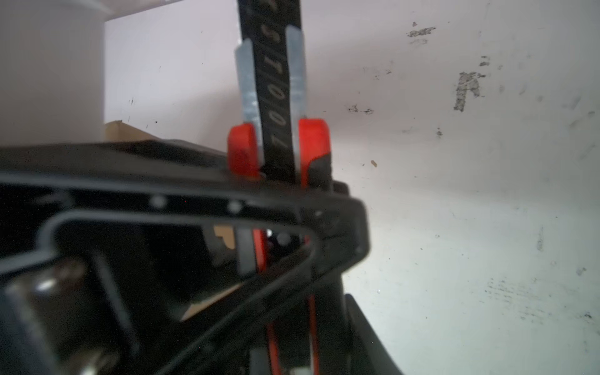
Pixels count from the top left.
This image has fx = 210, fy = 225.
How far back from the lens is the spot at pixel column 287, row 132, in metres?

Approx. 0.064 m

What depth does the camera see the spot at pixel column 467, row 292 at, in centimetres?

Approx. 20.9 cm

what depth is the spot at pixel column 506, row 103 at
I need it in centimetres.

Approx. 22.4 cm

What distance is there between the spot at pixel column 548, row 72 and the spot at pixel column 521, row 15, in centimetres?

Approx. 7.1 cm

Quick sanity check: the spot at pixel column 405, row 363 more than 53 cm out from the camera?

Nope

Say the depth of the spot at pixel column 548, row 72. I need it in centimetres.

Approx. 21.7 cm

